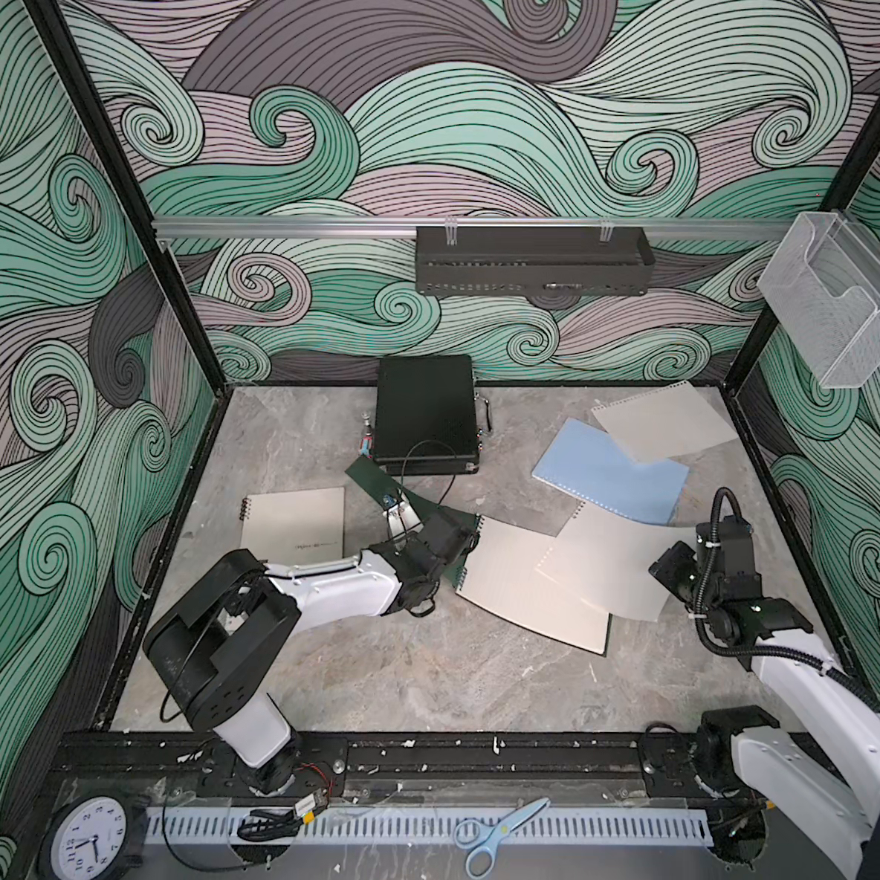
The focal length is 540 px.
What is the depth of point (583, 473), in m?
1.077
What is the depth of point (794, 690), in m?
0.529
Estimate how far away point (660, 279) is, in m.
1.072
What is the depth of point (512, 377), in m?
1.265
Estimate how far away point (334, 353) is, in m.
1.242
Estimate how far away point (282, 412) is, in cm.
119.2
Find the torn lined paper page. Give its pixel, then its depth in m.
(658, 426), 1.168 m
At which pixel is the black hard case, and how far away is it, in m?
(425, 409), 1.135 m
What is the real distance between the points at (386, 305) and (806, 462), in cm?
88.3
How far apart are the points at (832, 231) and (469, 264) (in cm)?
61.9
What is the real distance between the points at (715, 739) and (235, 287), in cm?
110.3
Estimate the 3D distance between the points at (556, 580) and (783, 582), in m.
0.391
